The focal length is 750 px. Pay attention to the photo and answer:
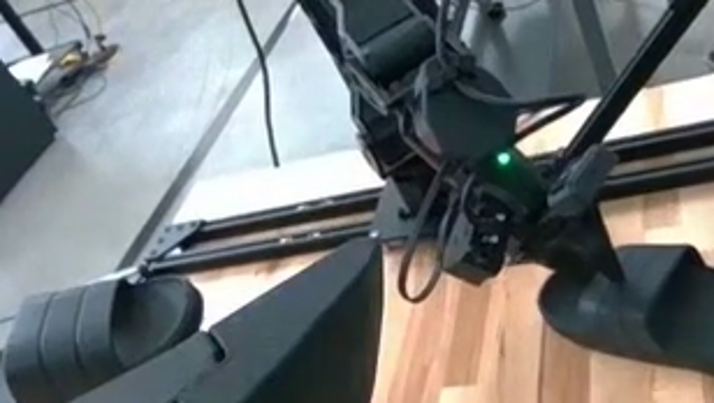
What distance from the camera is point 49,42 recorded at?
16.135 feet

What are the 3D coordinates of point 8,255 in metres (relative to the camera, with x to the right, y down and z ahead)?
(-1.338, 0.204, 3.267)

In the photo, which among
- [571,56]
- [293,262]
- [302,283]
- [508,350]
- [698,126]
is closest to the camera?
[302,283]

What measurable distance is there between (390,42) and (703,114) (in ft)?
1.334

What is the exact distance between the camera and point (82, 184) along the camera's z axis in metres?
3.499

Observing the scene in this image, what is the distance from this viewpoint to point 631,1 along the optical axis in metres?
2.446

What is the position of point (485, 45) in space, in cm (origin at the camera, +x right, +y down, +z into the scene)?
(45.8, -55.8, 262.1)

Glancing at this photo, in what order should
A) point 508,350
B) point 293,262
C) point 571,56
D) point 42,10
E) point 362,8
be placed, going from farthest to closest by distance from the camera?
point 42,10 → point 571,56 → point 293,262 → point 508,350 → point 362,8

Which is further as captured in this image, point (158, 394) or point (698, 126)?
point (698, 126)

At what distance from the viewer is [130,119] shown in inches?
150.32

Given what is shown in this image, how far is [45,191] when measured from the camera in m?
3.590

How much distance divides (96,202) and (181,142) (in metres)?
0.409

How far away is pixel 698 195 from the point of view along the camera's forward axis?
69.0 centimetres

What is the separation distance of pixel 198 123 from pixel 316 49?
0.630 m

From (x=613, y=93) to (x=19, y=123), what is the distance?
142.91 inches

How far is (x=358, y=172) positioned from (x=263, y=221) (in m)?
0.130

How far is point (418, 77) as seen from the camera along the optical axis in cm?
54.8

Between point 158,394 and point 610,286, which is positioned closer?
point 158,394

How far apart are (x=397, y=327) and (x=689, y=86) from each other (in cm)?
42.8

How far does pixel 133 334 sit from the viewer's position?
64.1cm

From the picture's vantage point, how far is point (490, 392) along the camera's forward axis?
2.096 feet

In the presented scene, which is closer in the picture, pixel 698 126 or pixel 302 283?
pixel 302 283

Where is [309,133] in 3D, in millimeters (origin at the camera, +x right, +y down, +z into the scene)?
(-174, -270, 3016)
